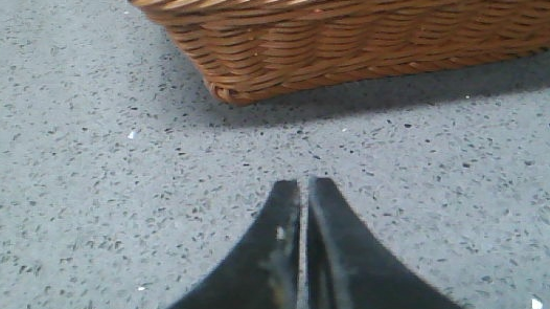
### What left-right and up-down translation of the end effector aligns it with the brown basket at [363, 21], leaving depth alone?
Move the gripper 1.0 inches to the right and 1.2 inches up.

### Given the gripper's current pointing direction, how far ahead of the fingertips is the brown basket at [363, 21]?
Approximately 3.5 inches.

